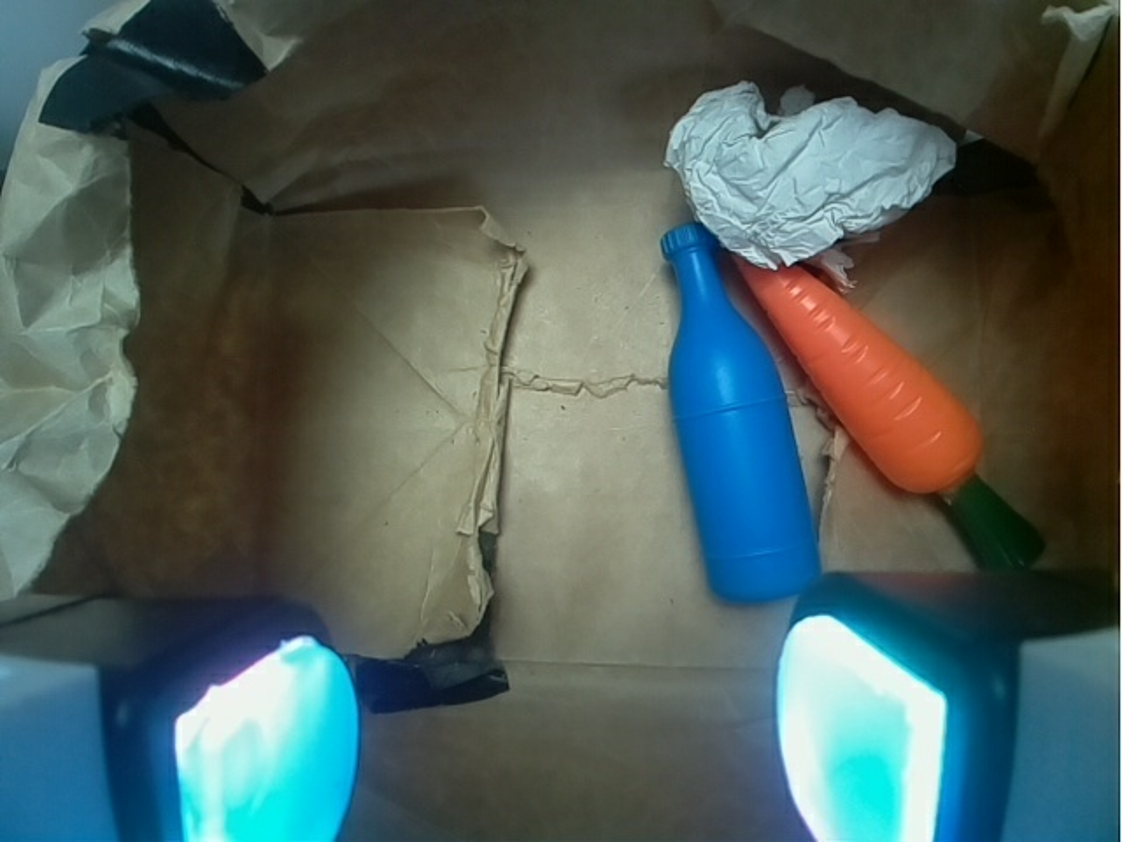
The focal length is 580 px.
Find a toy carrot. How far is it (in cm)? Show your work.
Position in the image: (868, 390)
Opposite edges: (743, 259), (1037, 553)
Size in pixels = sqrt((1037 - 743)^2 + (553 - 259)^2) = 416 px
Actual size ≈ 12.1 cm
Depth = focal length * actual size / size in pixels = 580 * 12.1 / 416 = 16.9 cm
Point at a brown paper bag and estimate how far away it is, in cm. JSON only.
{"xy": [351, 439], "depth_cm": 19.8}
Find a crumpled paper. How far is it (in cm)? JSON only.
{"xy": [798, 167], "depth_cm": 13.7}
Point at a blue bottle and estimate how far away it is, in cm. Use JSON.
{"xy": [740, 439], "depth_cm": 15.8}
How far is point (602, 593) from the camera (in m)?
0.19
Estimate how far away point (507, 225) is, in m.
0.20
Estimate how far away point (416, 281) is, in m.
0.20
